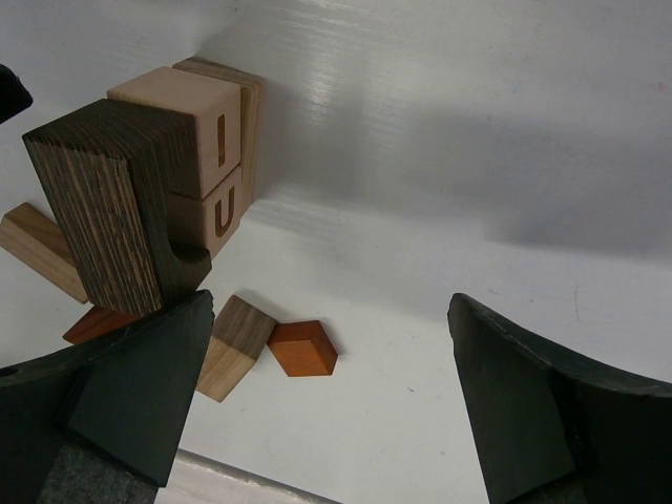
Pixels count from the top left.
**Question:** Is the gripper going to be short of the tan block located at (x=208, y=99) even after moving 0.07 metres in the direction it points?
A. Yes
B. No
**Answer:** B

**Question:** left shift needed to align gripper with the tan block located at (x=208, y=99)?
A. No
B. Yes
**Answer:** B

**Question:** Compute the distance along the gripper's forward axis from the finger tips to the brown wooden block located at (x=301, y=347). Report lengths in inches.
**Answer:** 0.8 inches

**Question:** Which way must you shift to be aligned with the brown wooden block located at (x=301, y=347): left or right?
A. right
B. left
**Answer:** B

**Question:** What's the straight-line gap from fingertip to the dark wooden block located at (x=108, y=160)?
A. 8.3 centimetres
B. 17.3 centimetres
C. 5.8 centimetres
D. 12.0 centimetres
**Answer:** A

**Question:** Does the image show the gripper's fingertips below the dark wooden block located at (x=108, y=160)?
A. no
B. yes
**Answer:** B

